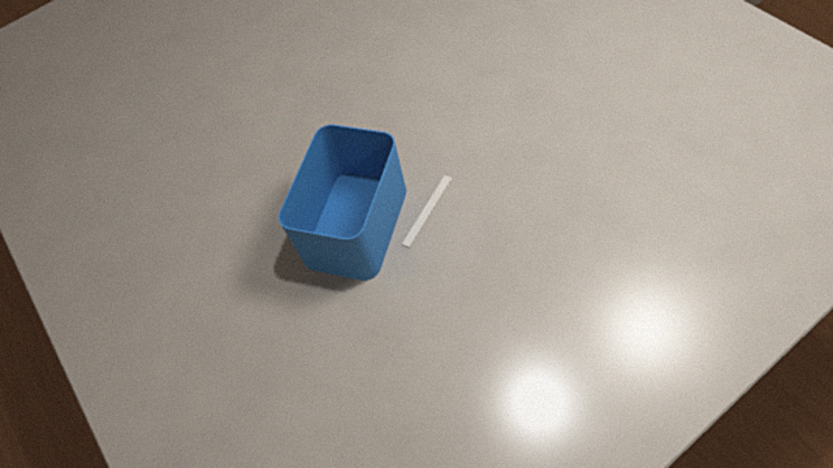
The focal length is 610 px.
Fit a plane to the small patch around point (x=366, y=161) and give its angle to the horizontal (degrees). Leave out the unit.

90

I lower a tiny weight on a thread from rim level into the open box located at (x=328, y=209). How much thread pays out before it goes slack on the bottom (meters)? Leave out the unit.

0.085

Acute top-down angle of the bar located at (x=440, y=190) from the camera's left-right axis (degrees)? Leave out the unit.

61

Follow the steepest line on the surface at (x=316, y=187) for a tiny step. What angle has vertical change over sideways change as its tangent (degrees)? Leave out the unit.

90

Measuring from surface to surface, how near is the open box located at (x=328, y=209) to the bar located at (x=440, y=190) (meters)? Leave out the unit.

0.014

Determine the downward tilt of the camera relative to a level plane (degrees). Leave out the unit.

59

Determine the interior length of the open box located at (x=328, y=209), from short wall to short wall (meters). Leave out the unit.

0.127

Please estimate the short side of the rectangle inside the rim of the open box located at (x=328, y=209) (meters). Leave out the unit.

0.085

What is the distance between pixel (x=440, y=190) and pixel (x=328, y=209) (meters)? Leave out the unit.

0.128

